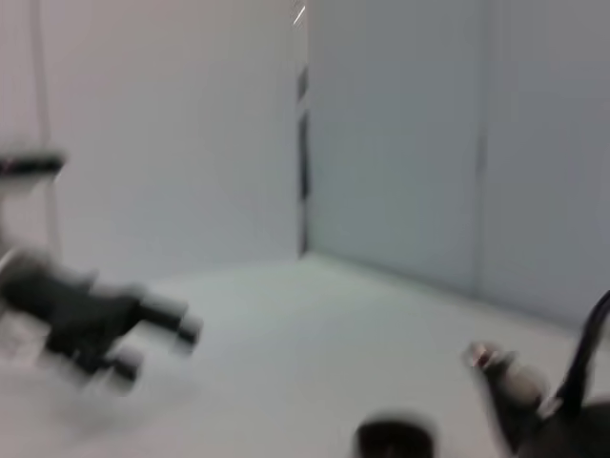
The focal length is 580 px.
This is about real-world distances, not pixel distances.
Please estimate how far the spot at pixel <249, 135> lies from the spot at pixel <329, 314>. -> 372 mm.
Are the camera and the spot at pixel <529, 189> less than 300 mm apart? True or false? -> False.
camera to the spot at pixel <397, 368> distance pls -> 532 mm.
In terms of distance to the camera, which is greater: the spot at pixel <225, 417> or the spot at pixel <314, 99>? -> The spot at pixel <314, 99>.
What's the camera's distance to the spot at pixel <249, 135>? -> 935 mm.
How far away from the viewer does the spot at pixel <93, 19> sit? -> 786 mm.
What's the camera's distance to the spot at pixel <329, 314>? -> 695 mm.
